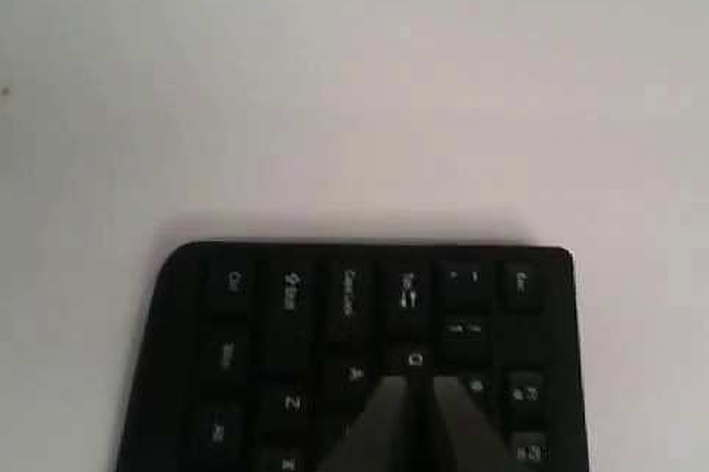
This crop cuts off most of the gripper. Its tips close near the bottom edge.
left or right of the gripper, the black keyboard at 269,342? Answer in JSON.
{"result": "left"}
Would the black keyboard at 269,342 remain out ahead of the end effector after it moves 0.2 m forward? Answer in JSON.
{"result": false}
